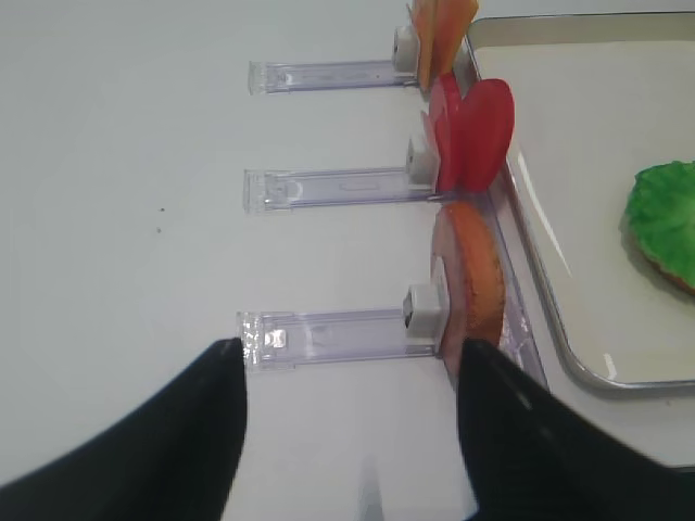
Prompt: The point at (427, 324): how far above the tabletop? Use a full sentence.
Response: Relative to the tabletop, the height of the point at (427, 324) is 3.1 cm.

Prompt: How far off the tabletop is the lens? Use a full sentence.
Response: The camera is 31.2 cm above the tabletop.

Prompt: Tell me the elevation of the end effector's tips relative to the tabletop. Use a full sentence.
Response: To bring its tips level with the tabletop, the hand must descend 19.8 cm.

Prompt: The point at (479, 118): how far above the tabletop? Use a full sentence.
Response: Measured up from the tabletop, the point at (479, 118) is at 7.2 cm.

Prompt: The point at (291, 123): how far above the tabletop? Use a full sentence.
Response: Measured up from the tabletop, the point at (291, 123) is at 0.0 cm.

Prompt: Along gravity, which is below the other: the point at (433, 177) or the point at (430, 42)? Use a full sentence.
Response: The one that's lower is the point at (433, 177).

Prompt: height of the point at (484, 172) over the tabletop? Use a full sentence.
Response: Relative to the tabletop, the height of the point at (484, 172) is 4.7 cm.

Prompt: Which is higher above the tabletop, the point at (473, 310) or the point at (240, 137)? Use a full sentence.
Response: Of the point at (473, 310) and the point at (240, 137), the point at (473, 310) is higher.

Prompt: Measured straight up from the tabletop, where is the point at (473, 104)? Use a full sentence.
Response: The point at (473, 104) is 6.9 cm above the tabletop.

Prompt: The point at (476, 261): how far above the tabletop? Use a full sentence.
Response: Relative to the tabletop, the height of the point at (476, 261) is 9.5 cm.

